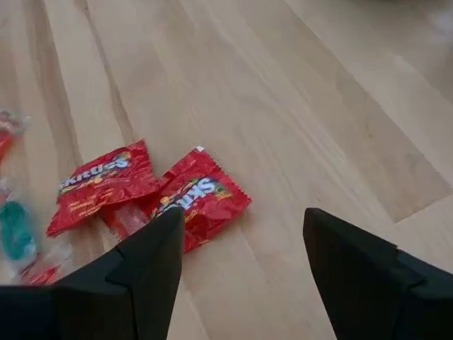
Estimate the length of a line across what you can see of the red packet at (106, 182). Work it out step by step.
Physical size ≈ 7.1 cm
Opposite edges: (59, 204), (150, 163)
Size in pixels = √((150 - 59)² + (204 - 163)²) = 100 px
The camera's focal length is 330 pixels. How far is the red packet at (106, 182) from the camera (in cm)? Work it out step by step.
Depth = focal length × physical size / size in pixels = 330 × 7.1 / 100 = 23.4 cm
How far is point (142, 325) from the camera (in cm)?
6.3
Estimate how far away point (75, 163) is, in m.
0.269
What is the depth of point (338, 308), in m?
0.083
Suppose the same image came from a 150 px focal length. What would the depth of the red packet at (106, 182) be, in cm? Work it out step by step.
Depth = focal length × physical size / size in pixels = 150 × 7.1 / 100 = 10.7 cm
